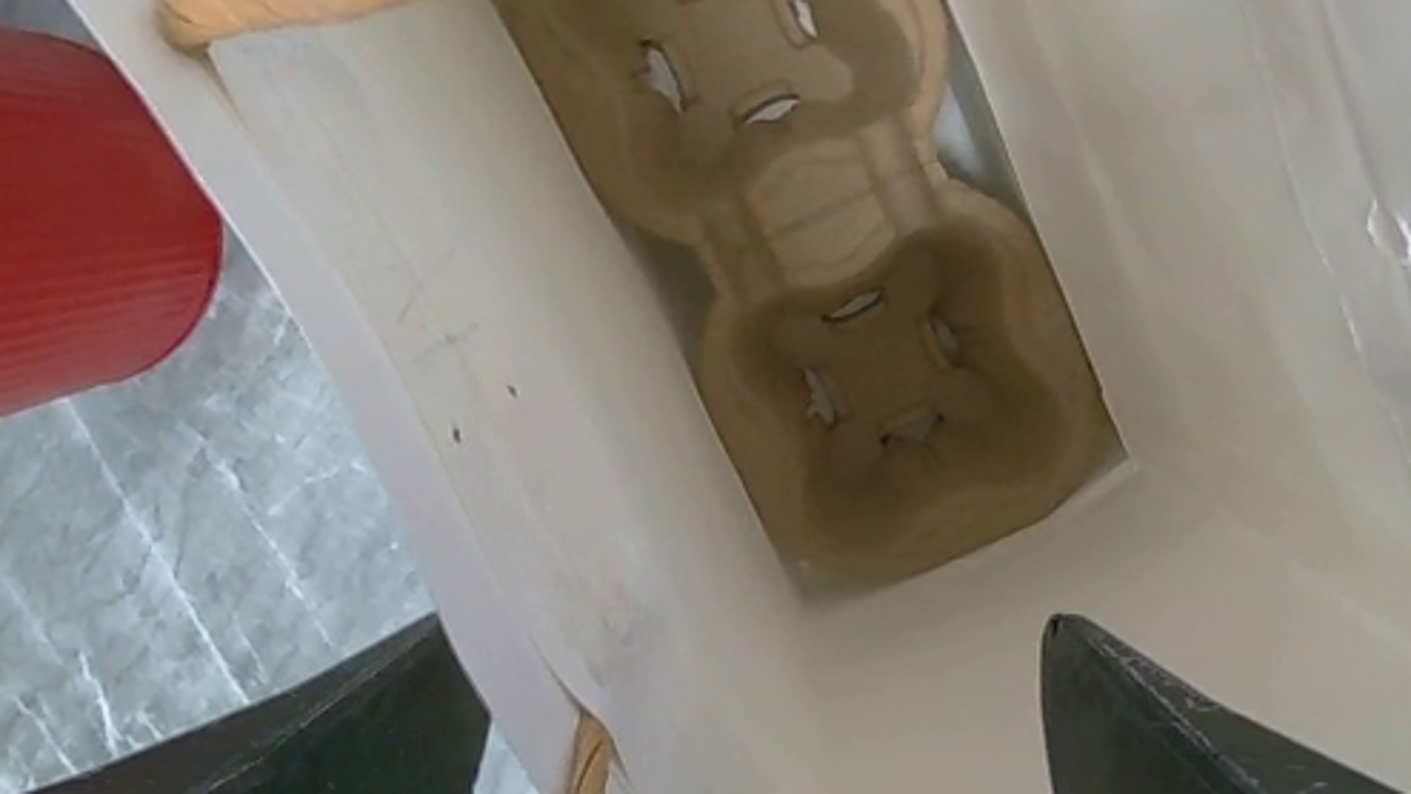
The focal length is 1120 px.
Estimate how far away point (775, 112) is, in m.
0.316
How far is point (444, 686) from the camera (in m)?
0.129
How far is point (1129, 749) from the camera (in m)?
0.110
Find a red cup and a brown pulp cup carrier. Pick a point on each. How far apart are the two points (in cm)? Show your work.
Red cup: pixel (61, 241), depth ≈ 27.1 cm
Brown pulp cup carrier: pixel (729, 18), depth ≈ 31.0 cm
Difference in the image plane ≈ 17.6 cm
Depth difference = 31.0 - 27.1 = 3.9 cm
Straight-line distance = √(difference in the image plane² + depth difference²) = √(17.6² + 3.9²) = 18.0 cm
